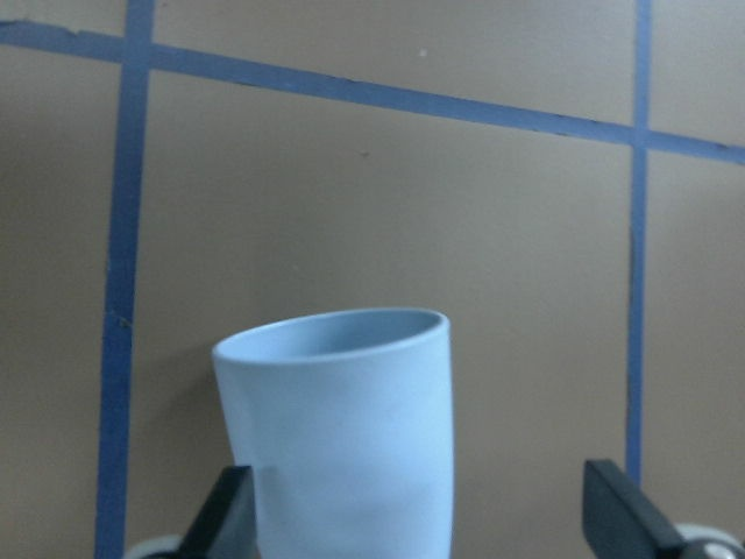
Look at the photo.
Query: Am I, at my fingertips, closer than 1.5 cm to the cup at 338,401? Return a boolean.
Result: false
